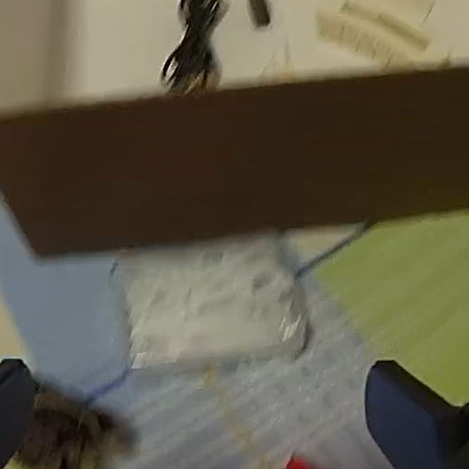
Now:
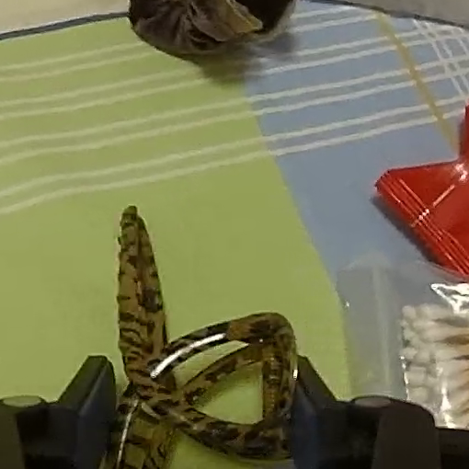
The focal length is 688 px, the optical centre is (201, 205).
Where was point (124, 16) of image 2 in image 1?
hidden
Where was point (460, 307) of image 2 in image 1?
out of view
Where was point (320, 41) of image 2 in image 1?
[158, 427]
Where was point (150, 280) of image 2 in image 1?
out of view
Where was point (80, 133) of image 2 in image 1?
out of view
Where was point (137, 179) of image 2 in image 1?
out of view
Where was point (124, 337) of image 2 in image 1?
out of view
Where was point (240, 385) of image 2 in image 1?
out of view
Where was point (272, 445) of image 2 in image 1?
out of view
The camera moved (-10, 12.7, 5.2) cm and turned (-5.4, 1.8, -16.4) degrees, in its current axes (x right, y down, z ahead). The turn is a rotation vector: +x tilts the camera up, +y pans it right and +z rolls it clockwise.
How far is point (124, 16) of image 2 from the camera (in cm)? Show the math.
In image 1: hidden, so can't triangulate
Estimated depth ~ 25.7 cm
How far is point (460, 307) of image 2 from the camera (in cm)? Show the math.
In image 1: out of view, so can't triangulate
Estimated depth ~ 19.0 cm
